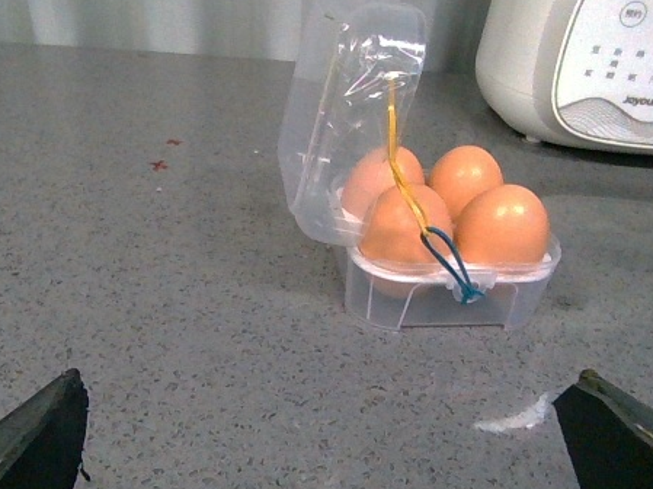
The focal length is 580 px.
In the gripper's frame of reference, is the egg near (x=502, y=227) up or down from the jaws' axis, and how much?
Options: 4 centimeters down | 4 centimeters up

4 centimeters down

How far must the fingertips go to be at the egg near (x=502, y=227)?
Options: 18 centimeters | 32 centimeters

18 centimeters

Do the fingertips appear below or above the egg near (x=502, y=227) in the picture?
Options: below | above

below

